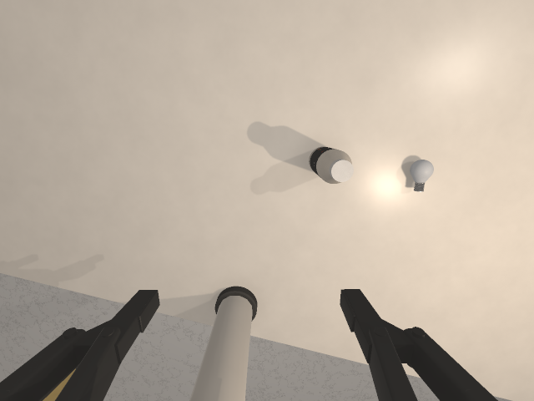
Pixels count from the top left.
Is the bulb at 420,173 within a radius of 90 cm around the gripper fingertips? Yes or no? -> yes
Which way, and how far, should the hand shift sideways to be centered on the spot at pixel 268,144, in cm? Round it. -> right: 1 cm
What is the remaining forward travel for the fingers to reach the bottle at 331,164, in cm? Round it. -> about 24 cm
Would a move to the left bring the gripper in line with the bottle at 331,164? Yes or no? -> no
